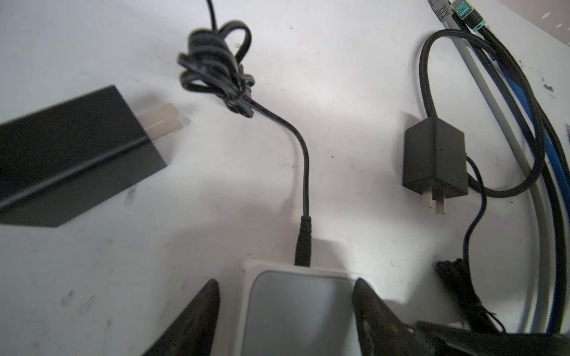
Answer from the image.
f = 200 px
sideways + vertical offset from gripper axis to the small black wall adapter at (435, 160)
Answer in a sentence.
Relative to where the gripper currently aims, the small black wall adapter at (435, 160) lies 10.7 cm to the right and 3.3 cm up.
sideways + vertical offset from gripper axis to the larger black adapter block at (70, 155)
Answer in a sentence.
Relative to where the gripper currently aims, the larger black adapter block at (70, 155) lies 7.1 cm to the left and 6.3 cm up.
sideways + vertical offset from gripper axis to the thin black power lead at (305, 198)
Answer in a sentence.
Relative to where the gripper currently aims, the thin black power lead at (305, 198) lies 1.4 cm to the right and 2.0 cm up.
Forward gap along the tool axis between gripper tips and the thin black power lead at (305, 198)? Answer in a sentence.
For the fingertips to be even with the thin black power lead at (305, 198), the arm must advance 4.3 cm.
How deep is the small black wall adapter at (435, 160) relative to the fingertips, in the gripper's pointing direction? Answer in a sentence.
Only counting the approach direction, the small black wall adapter at (435, 160) is forward of the fingertip plane by 6.5 cm.
